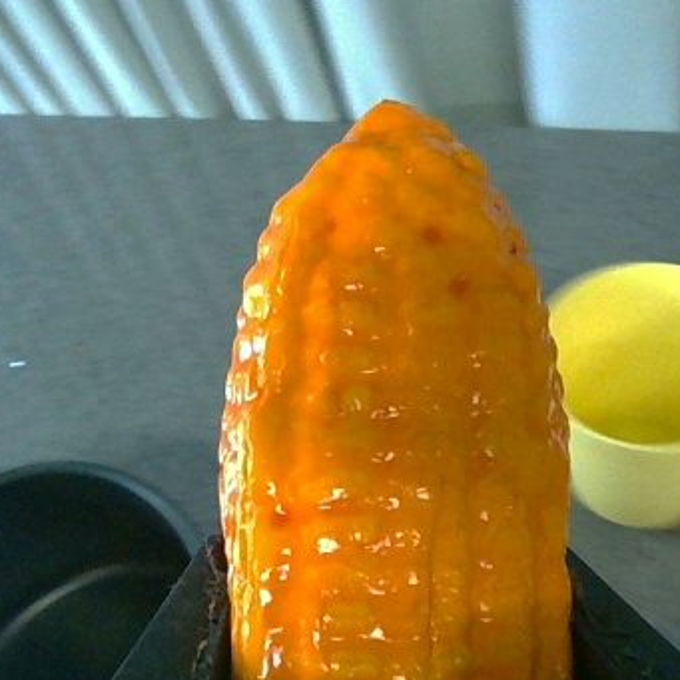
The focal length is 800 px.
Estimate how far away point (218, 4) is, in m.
0.469
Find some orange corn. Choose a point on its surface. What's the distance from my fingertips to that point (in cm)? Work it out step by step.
Where the fingertips would meet: pixel (352, 555), depth ≈ 10.0 cm
Orange corn: pixel (401, 467), depth ≈ 7.5 cm
Forward = object depth − fingertip depth = 7.5 − 10.0 = -2.5 cm
Right of the fingertips ≈ 0.3 cm
Down from the fingertips ≈ -1.4 cm
Total distance = √(forward² + right² + down²) = √((-2.5)² + 0.3² + (-1.4)²) = 2.9 cm
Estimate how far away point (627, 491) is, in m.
0.274
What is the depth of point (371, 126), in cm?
9.5
